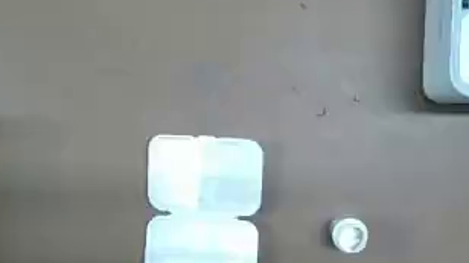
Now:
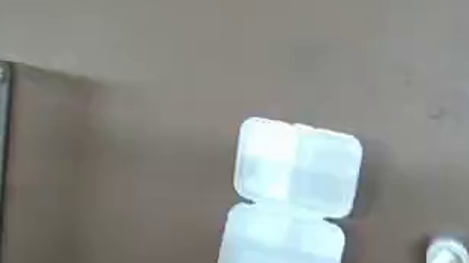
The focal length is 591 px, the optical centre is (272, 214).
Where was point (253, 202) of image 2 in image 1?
[169, 213]
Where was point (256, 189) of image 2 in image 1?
[171, 200]
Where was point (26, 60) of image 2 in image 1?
out of view
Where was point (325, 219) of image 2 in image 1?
[238, 218]
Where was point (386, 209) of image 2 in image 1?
[289, 201]
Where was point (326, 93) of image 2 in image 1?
[222, 105]
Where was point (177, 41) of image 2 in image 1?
[72, 72]
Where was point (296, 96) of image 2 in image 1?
[194, 111]
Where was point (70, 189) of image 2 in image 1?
out of view
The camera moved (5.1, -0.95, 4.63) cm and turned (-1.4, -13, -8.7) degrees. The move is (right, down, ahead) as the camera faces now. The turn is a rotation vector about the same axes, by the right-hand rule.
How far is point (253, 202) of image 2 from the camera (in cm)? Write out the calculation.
In image 1: (169, 213)
Lens distortion: small
With the camera's turn undone = (169, 213) rotated by (1.4, 13, 8.7) degrees = (306, 193)
Parallax in x = 306 - 253 = 53 px
Pixels from centre = 306 - 272 = 34 px
Depth = (focal length * move right - pixels from centre * move ahead) / parallax = (591 * 5.1 - 34 * 4.63) / 53 = (3014.1 - 157.42) / 53 = 2856.68 / 53 = 53.9 cm
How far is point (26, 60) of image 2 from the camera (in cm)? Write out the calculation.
In image 1: out of view, so can't triangulate
Depth ~ 59.3 cm
